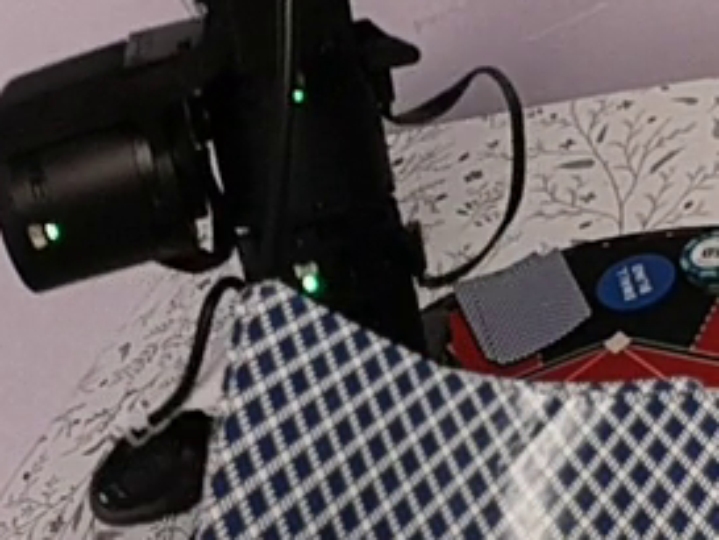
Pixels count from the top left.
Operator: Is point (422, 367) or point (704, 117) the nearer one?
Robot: Point (422, 367)
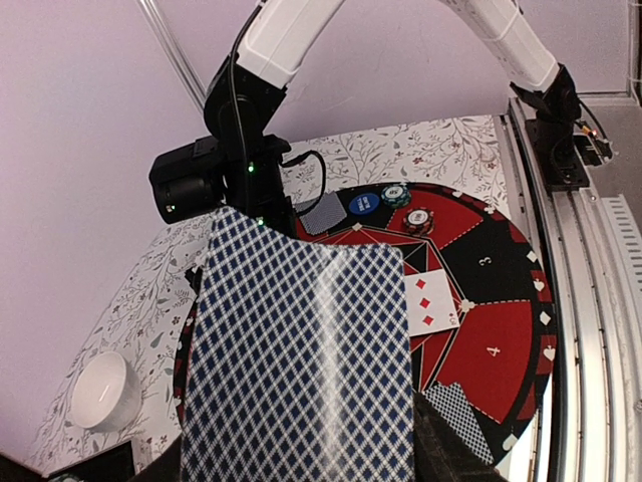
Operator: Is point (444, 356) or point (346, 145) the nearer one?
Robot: Point (444, 356)
